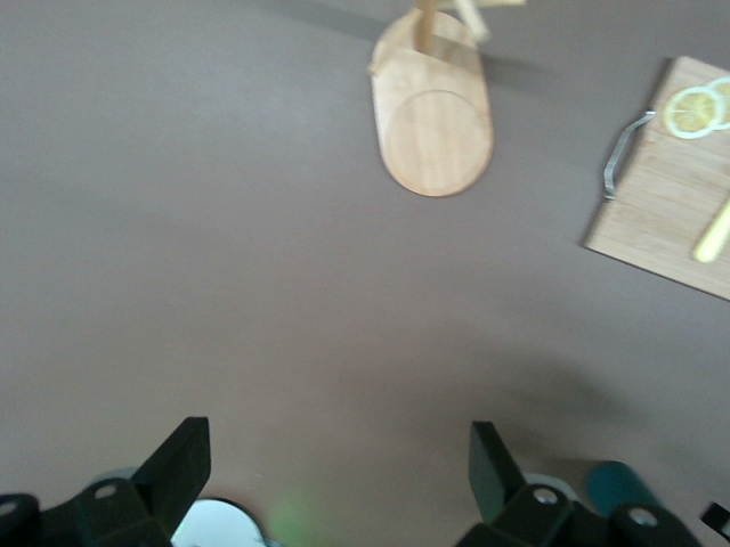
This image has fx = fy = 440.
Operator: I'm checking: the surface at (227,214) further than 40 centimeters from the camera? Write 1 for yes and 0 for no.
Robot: 1
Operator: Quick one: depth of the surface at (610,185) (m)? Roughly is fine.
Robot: 0.55
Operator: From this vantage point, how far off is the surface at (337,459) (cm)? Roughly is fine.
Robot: 67
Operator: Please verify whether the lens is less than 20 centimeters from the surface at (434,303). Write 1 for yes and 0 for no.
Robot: 0
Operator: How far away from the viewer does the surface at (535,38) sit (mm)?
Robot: 528
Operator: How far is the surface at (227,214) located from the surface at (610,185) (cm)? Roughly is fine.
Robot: 50
